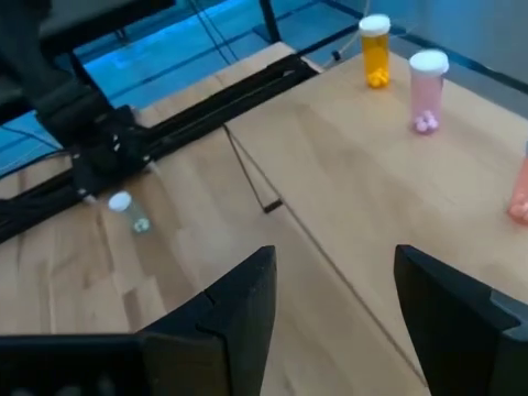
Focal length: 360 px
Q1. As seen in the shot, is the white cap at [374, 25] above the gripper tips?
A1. yes

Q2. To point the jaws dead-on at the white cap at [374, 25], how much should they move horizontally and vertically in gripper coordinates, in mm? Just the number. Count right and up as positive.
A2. [47, 89]

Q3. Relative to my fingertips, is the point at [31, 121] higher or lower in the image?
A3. higher

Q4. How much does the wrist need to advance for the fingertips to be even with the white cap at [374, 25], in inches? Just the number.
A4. 9.7

